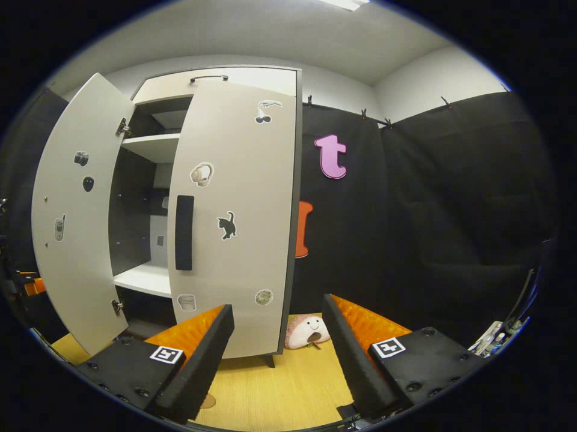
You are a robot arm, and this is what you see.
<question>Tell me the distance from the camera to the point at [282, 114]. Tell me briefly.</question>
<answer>0.421 m or so.</answer>
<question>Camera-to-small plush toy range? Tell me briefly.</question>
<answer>0.599 m or so.</answer>
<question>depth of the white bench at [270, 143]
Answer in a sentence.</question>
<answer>The camera can't see the white bench from here.</answer>
